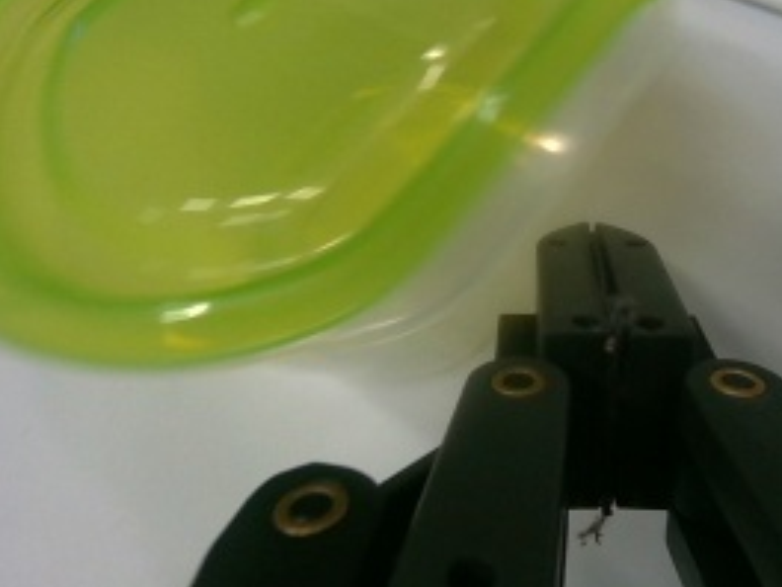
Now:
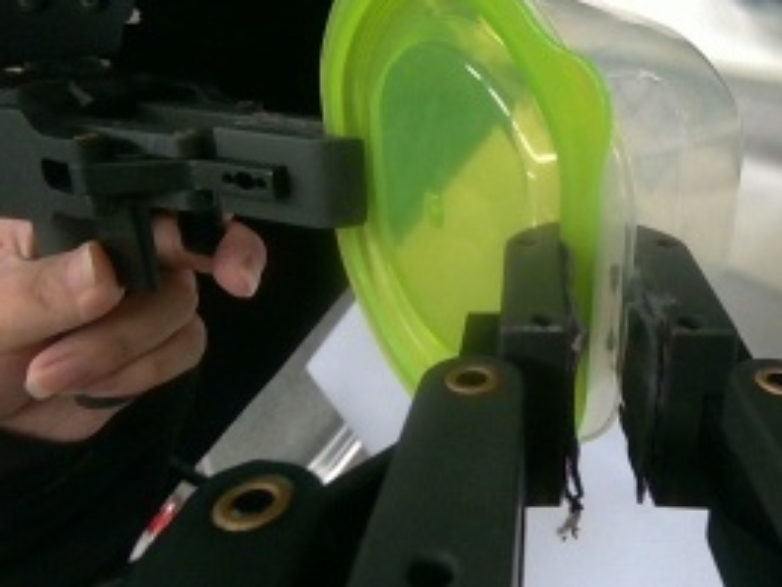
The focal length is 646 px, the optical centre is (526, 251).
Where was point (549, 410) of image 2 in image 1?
on the gripper
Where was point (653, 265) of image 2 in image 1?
on the gripper
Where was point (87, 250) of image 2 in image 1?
out of view
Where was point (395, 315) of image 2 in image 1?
moved
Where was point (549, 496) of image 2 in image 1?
on the gripper
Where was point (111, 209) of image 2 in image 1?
out of view
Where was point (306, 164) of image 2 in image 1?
moved
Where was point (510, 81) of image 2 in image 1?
moved
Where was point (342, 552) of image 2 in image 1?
on the gripper
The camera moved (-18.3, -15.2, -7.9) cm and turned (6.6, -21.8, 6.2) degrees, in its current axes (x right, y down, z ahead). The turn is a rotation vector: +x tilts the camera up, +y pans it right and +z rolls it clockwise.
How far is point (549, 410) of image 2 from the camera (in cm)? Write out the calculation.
Same point in image 1: it moves with the camera, so can't triangulate
Depth ~ 7.8 cm
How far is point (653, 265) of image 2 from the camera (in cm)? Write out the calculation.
Same point in image 1: it moves with the camera, so can't triangulate
Depth ~ 9.3 cm
